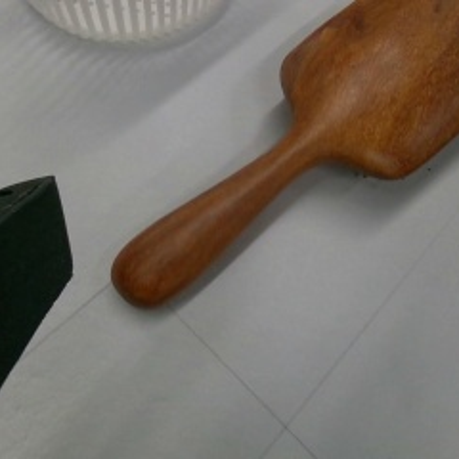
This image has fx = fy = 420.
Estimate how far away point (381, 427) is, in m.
0.173
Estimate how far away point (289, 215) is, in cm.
20.0
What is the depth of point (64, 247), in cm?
8.7
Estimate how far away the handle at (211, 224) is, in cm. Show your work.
True size: about 9.8 cm
Edge pixels: (118, 291), (310, 154)
Size in pixels = sqrt((310 - 118)^2 + (291 - 154)^2) = 236 px
Distance = focal length * true size / size in pixels = 420 * 9.8 / 236 = 17.4 cm
